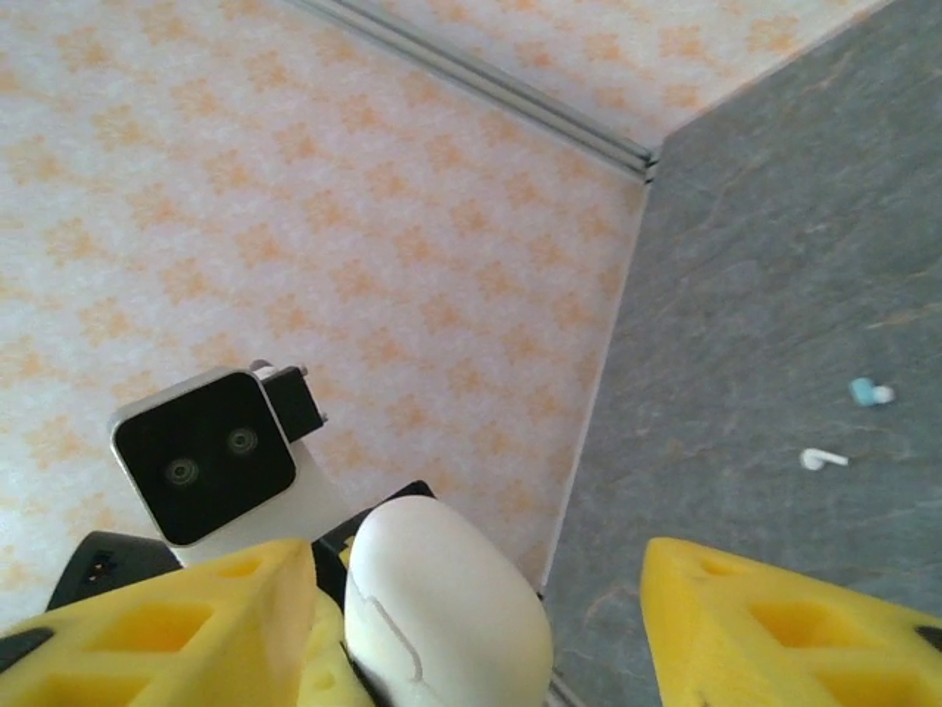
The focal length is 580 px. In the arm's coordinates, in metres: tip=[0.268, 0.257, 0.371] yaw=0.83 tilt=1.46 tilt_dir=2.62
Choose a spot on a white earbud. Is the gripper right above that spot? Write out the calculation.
White earbud: pixel (823, 458)
Where the gripper would land: (507, 572)
Error right in the image ≈ -0.107 m (measured in the arm's xy plane; from this camera angle, the point appears right of the landing spot)
Error up in the image ≈ 0.225 m
Image right, in the arm's axes = (cos(yaw), sin(yaw)) = (cos(0.83), sin(0.83)) = (0.675, 0.738)
Image up, in the arm's axes = (-sin(yaw), cos(yaw)) = (-0.738, 0.675)
Move = error right × image right + error up × image up = -0.107 × (0.675, 0.738) + 0.225 × (-0.738, 0.675) = (-0.238, 0.073) m
Target = tip + move = (0.268, 0.257) + (-0.238, 0.073) = (0.030, 0.330) m
Distance to move = √((-0.238)² + 0.073²) = 0.249 m
Lined up (within 0.02 m)? 0.249 ≥ 0.02, so no
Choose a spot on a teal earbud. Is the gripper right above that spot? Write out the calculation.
Teal earbud: pixel (869, 394)
Where the gripper would land: (507, 572)
Error right in the image ≈ -0.052 m (measured in the arm's xy plane; from this camera angle, the point appears right of the landing spot)
Error up in the image ≈ 0.241 m
Image right, in the arm's axes = (cos(yaw), sin(yaw)) = (cos(0.83), sin(0.83)) = (0.675, 0.738)
Image up, in the arm's axes = (-sin(yaw), cos(yaw)) = (-0.738, 0.675)
Move = error right × image right + error up × image up = -0.052 × (0.675, 0.738) + 0.241 × (-0.738, 0.675) = (-0.213, 0.124) m
Target = tip + move = (0.268, 0.257) + (-0.213, 0.124) = (0.055, 0.381) m
Distance to move = √((-0.213)² + 0.124²) = 0.246 m
Lined up (within 0.02 m)? 0.246 ≥ 0.02, so no
